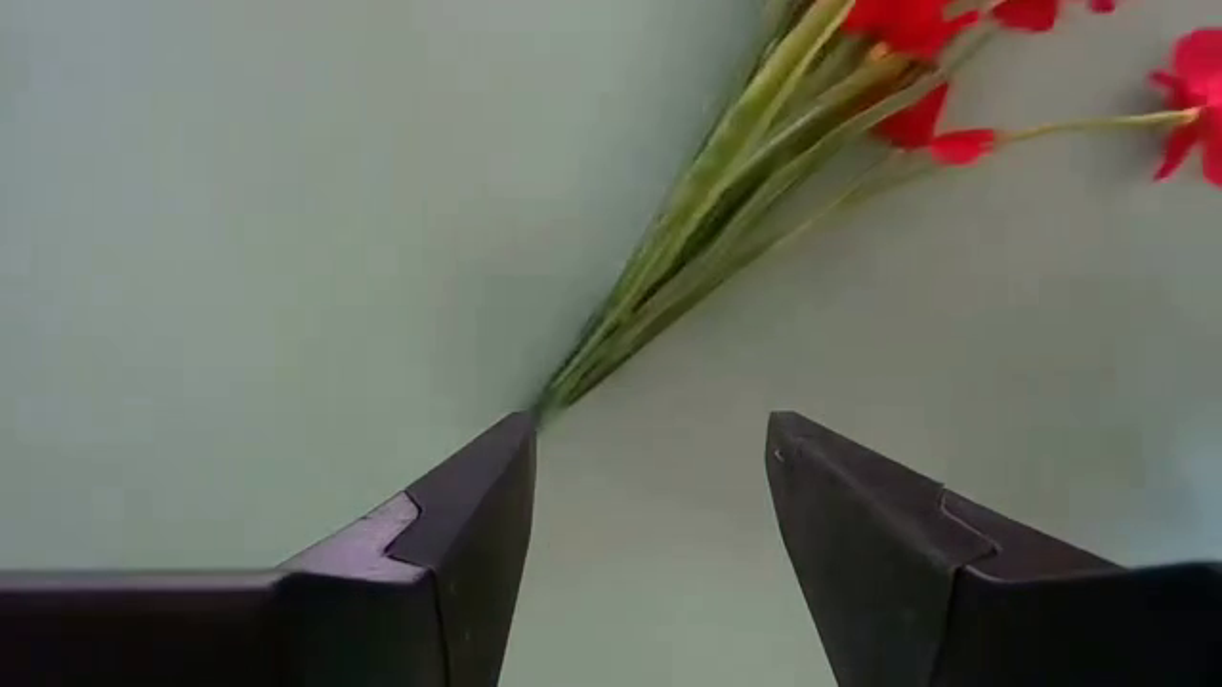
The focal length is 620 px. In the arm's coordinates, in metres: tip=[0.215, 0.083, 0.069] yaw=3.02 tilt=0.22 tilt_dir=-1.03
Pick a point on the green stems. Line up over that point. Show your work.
Green stems: pixel (669, 287)
Where the gripper would land: (678, 354)
Gap right in the picture ≈ -0.003 m
Gap up in the picture ≈ 0.021 m
Picture right, in the arm's axes = (cos(yaw), sin(yaw)) = (cos(3.02), sin(3.02)) = (-0.993, 0.121)
Picture up, in the arm's axes = (-sin(yaw), cos(yaw)) = (-0.121, -0.993)
Move = gap right × picture right + gap up × picture up = -0.003 × (-0.993, 0.121) + 0.021 × (-0.121, -0.993) = (0.000, -0.021) m
Target = tip + move = (0.215, 0.083) + (0.000, -0.021) = (0.215, 0.062) m
Length of the move = √(0.000² + (-0.021)²) = 0.021 m
Lined up already (within 0.02 m)? 0.021 ≥ 0.02, so no
